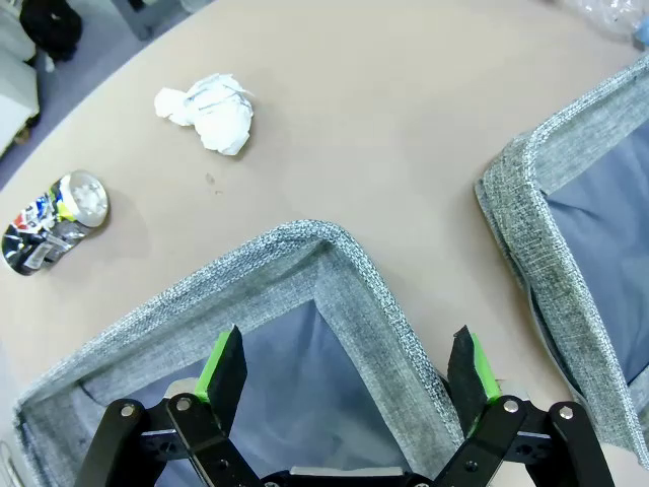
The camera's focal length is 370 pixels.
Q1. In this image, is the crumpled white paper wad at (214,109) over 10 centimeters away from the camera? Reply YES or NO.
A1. YES

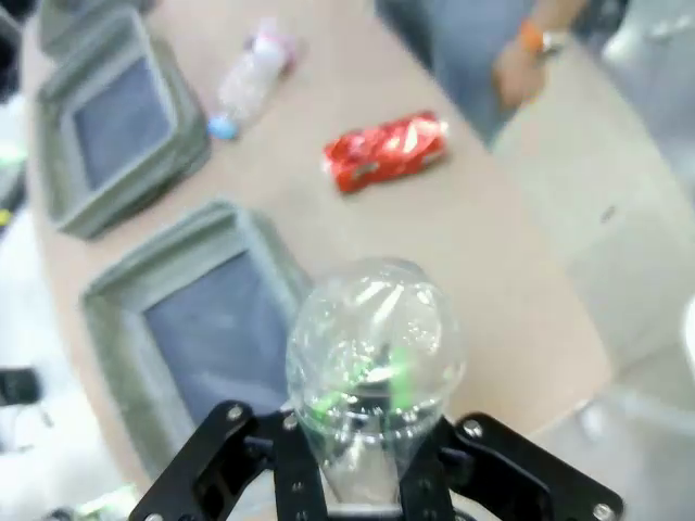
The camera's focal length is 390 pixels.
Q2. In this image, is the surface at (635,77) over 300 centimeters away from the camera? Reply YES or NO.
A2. NO

